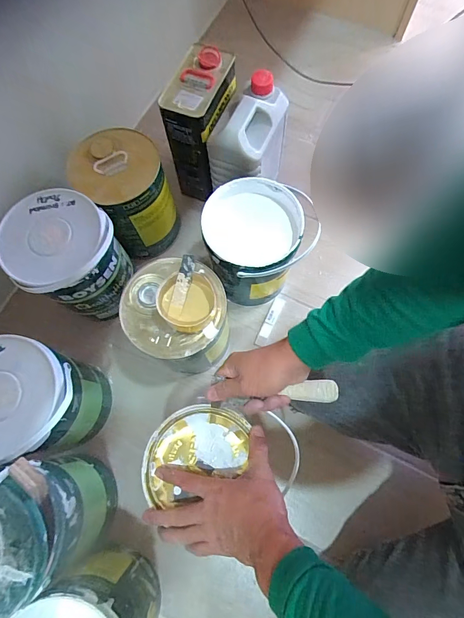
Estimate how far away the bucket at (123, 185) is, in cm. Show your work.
Opposite edges: (86, 137), (174, 241)
Real span across the line of sight ≈ 27.1 cm
Span in pixels = √((174 − 86)² + (241 − 137)²) = 136 px
Focal length ≈ 350 px
Distance from the camera = focal length × real span / span in pixels = 350 × 27.1 / 136 = 69.7 cm
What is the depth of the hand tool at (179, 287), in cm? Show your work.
Opposite edges: (191, 256), (172, 318)
Real span across the line of sight ≈ 9.5 cm
Span in pixels = √((191 − 172)² + (318 − 256)²) = 65 px
Distance from the camera = focal length × real span / span in pixels = 350 × 9.5 / 65 = 51.2 cm
